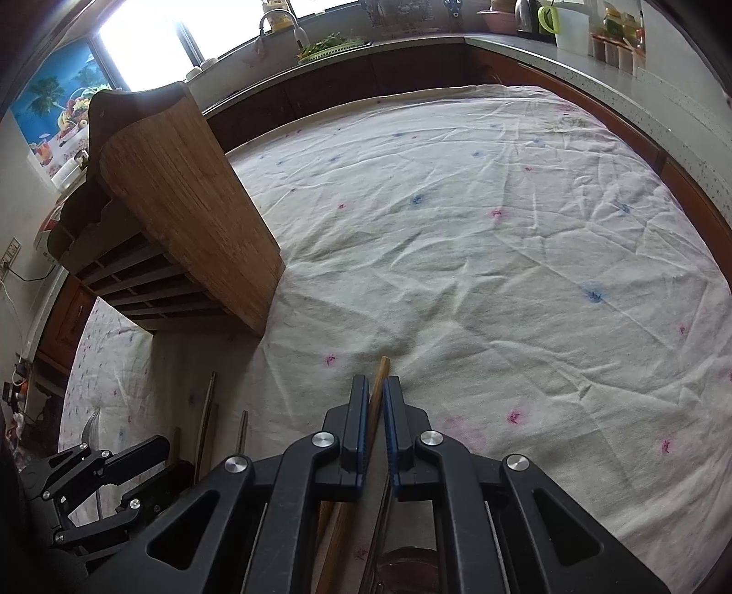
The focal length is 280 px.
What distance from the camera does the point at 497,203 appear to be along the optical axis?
0.169 metres

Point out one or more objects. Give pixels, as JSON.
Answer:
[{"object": "kitchen counter", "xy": [570, 58]}]

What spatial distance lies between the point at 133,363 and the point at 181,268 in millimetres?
169

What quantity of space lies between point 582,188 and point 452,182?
109mm

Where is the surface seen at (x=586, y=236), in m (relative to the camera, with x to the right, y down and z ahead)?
(0.138, -0.049, 0.137)

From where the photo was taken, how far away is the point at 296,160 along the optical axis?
0.280 m

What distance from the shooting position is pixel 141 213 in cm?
7.9

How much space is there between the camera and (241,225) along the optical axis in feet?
0.470

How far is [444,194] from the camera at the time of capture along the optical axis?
0.610 ft

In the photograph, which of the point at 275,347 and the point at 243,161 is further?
the point at 243,161

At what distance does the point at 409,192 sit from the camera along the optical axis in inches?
7.72

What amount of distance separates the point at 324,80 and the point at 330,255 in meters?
1.052

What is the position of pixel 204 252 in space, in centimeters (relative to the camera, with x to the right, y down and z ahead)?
(-8.1, -3.0, 11.8)

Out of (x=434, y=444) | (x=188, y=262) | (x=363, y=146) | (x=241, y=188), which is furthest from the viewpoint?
(x=363, y=146)

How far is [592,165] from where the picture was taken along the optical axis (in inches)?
6.61

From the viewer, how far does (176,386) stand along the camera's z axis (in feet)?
0.526

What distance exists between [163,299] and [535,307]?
8.35 inches

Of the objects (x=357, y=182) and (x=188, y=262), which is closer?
(x=188, y=262)
